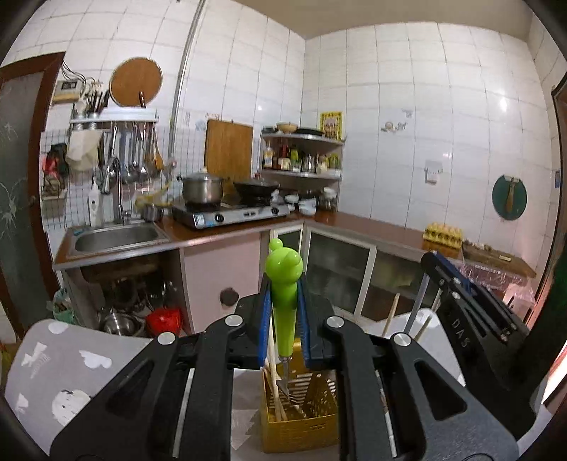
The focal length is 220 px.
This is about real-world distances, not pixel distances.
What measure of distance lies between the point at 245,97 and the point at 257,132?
0.328 metres

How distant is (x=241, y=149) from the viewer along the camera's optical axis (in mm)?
1674

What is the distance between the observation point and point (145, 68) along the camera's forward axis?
917 mm

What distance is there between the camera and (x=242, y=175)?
1.743 meters

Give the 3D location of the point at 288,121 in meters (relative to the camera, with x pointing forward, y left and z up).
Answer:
(2.013, -0.047, 1.037)

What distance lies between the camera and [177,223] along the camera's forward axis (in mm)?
1149

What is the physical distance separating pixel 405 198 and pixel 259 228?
1.184 m

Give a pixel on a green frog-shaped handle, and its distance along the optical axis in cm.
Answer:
[284,284], 10.2 cm

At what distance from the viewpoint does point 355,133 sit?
1765 mm

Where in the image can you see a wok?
[255, 188]

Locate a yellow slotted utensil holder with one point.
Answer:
(301, 418)

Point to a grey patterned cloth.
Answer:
(64, 372)

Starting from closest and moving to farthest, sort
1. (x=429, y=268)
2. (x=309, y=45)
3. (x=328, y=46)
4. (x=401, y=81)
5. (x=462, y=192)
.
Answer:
(x=429, y=268) < (x=462, y=192) < (x=401, y=81) < (x=328, y=46) < (x=309, y=45)

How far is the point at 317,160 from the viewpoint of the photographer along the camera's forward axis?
1851mm

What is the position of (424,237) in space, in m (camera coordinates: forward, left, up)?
(1.256, -0.947, -0.078)

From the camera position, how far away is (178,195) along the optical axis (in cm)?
138.6

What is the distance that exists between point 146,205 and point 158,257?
441 millimetres

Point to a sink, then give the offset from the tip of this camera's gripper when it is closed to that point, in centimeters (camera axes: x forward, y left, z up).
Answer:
[117,238], offset (70.5, 80.1, -2.3)

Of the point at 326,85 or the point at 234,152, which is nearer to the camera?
the point at 234,152

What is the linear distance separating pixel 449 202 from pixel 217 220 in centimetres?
162.3

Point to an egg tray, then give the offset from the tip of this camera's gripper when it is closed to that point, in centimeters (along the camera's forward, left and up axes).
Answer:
(443, 234), offset (102.6, -104.7, -2.0)

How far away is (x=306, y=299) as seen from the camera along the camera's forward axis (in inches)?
3.63

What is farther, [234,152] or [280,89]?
[280,89]
